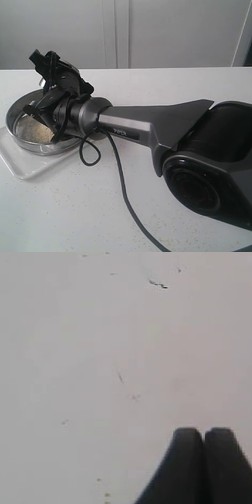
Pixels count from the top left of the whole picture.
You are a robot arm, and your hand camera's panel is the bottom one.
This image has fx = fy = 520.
Camera distance of the point at (136, 467) in centimeters?

23.4

Estimate depth: the point at (152, 287). I need it in centimeters.

30.6

Which is the far one, the point at (248, 392) or the point at (147, 259)?

point at (147, 259)

How far does the camera sit from the point at (171, 385) in centimeters?

25.8

Which has the larger distance to the camera, the point at (61, 426) or the point at (164, 479)?

point at (61, 426)

How far is it from the point at (164, 479) over to the point at (171, 385) in centimeters?

16.5

